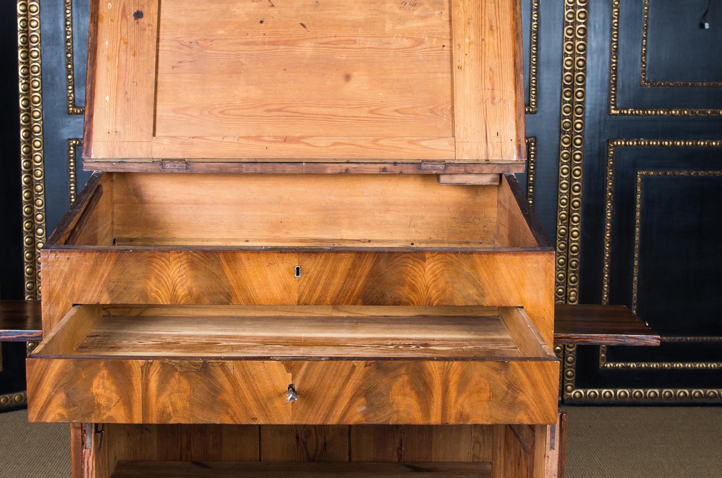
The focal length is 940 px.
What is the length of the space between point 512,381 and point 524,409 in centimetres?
6

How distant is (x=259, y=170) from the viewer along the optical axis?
234 cm

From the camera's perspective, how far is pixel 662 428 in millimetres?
3674

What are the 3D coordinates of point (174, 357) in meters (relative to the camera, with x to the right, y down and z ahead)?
(-0.33, 0.21, 1.66)

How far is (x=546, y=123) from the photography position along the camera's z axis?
3762 millimetres

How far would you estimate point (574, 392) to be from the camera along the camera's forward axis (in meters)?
3.92

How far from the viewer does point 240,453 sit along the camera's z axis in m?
2.39

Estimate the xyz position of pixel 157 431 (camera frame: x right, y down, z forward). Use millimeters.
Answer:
(-514, 487, 2356)

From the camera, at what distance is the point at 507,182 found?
7.79 feet

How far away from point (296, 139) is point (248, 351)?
2.19 feet

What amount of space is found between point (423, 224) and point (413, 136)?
0.81 feet

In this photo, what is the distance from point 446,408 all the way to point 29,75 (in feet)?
8.45

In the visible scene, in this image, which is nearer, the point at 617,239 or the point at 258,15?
the point at 258,15

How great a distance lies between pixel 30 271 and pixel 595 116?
2.32 m

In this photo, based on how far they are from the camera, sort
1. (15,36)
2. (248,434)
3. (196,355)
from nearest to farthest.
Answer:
(196,355)
(248,434)
(15,36)

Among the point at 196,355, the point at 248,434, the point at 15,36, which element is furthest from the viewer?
the point at 15,36

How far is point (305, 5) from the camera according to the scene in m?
2.51

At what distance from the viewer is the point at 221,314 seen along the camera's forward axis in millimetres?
2202

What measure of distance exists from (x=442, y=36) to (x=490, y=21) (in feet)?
0.42

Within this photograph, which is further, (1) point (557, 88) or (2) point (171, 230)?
(1) point (557, 88)

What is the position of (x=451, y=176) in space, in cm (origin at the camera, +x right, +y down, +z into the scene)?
(23, -16, 240)

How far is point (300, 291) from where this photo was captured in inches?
75.8
